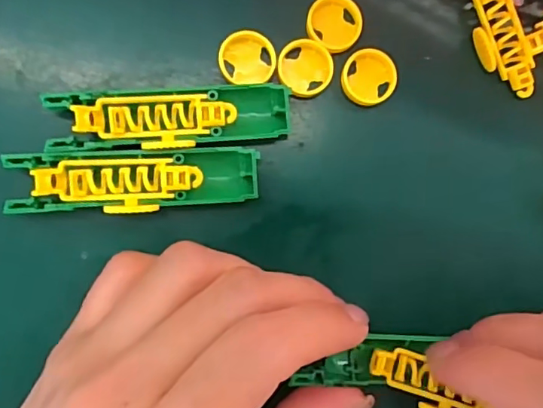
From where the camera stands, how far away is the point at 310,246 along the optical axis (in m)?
0.188

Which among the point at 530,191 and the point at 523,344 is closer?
the point at 523,344

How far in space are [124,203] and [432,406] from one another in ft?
0.398

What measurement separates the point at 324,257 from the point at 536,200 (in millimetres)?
86

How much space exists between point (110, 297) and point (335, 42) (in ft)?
0.369

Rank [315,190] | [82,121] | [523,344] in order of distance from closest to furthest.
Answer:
[523,344]
[82,121]
[315,190]

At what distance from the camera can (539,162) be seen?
7.47 inches

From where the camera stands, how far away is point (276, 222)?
7.37 inches

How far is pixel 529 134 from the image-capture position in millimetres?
188

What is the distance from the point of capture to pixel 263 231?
18.6cm

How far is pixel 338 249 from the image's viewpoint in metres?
0.188

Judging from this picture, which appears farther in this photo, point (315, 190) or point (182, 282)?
point (315, 190)

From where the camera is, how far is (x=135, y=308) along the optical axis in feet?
0.501

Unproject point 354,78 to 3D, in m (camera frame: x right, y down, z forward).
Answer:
(0.030, -0.045, 0.185)

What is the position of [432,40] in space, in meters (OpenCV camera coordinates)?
(0.060, -0.061, 0.187)

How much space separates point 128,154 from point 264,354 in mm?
82

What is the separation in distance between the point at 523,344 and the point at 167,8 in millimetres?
159

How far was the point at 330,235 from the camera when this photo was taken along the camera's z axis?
18.8 centimetres

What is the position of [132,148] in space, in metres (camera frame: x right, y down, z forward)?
(-0.044, -0.018, 0.174)

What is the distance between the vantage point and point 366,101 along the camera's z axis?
185mm

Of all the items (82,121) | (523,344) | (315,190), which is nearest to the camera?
(523,344)

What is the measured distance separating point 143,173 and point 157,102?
0.077 feet

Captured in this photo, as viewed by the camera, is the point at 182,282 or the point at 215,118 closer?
the point at 182,282
